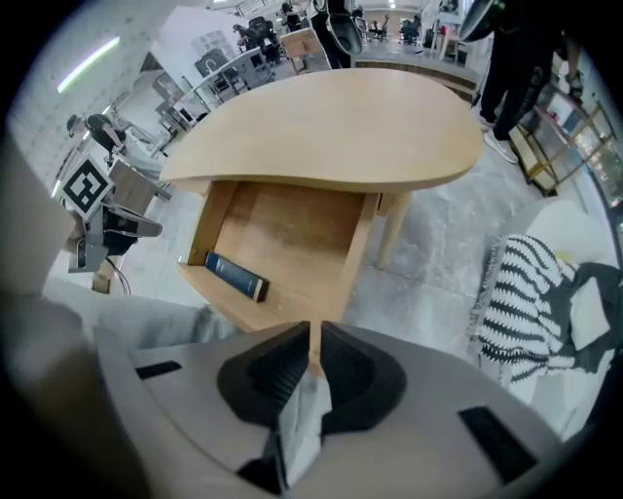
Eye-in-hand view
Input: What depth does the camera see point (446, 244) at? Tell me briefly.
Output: Around 470 mm.
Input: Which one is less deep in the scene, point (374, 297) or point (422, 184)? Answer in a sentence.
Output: Point (422, 184) is the nearer one.
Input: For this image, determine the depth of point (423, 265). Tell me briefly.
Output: Looks like 475 mm.
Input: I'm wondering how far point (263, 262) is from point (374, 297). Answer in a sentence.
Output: It comes to 411 mm.
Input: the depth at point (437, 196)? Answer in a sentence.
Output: The camera is 537 mm from point (437, 196).
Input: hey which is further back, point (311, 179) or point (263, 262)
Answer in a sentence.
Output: That's point (263, 262).
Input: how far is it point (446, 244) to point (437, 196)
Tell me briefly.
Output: Close to 235 mm.
